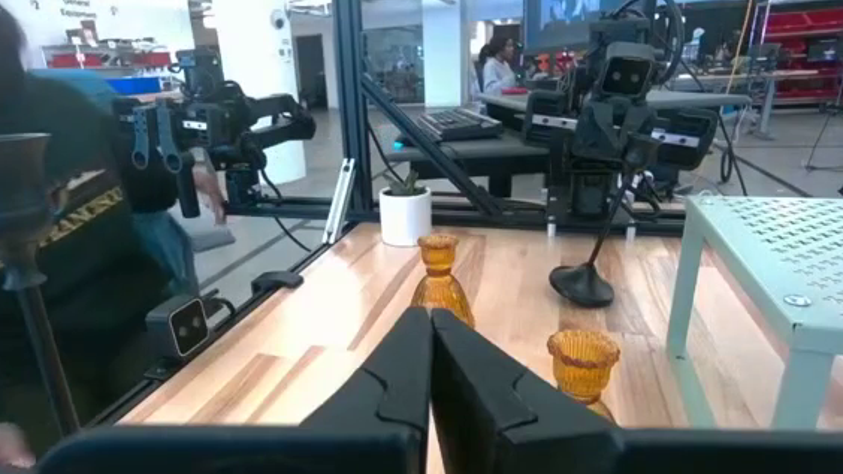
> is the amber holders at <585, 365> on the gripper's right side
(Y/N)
Y.
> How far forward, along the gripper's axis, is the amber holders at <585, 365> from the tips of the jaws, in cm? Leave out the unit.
13.1
